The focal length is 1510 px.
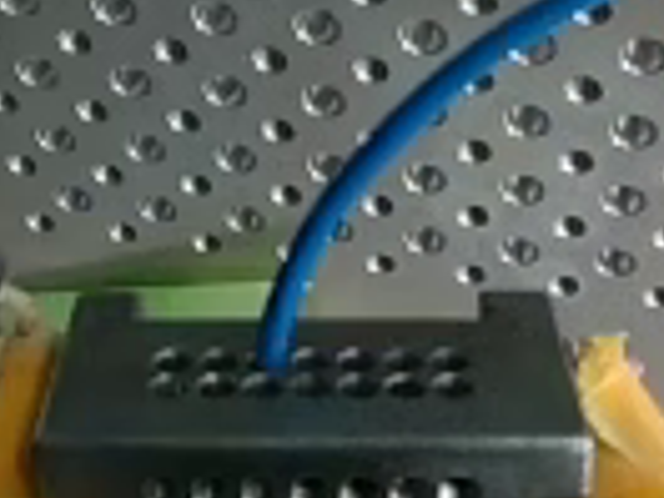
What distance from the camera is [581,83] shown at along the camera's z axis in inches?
11.36

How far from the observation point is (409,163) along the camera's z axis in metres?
0.311

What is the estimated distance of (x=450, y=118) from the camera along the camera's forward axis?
11.72 inches

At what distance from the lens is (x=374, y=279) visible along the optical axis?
1.130 feet

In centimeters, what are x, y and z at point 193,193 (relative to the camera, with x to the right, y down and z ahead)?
(-3.1, -1.2, 33.3)

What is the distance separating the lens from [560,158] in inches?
11.86

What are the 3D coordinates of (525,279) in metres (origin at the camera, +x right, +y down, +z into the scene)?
(0.043, 0.007, 0.335)

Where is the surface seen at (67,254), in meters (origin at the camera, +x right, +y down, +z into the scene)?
(-0.063, 0.001, 0.360)

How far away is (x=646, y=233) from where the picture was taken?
314mm

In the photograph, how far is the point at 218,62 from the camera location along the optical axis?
0.979 ft

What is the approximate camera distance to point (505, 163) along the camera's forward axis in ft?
1.003

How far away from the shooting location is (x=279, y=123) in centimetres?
31.4
